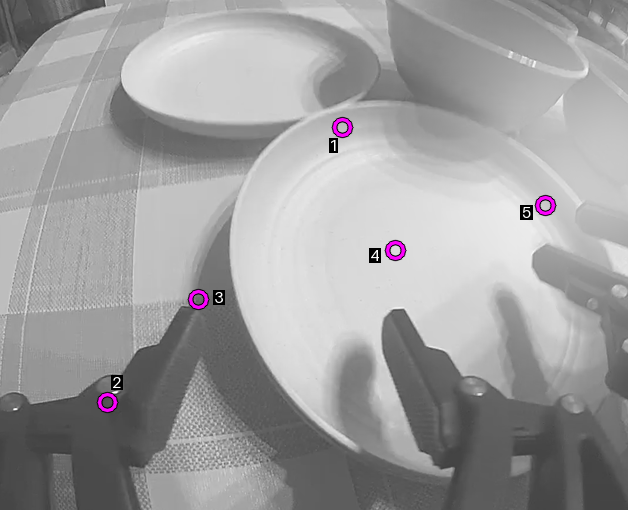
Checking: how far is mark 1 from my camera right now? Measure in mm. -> Around 215 mm
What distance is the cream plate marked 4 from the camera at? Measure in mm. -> Around 194 mm
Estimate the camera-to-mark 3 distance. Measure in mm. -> Around 177 mm
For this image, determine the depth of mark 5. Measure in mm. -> Around 214 mm
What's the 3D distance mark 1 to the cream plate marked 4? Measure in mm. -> Around 84 mm
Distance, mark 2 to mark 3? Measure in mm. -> Around 114 mm
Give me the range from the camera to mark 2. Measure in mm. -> Around 65 mm
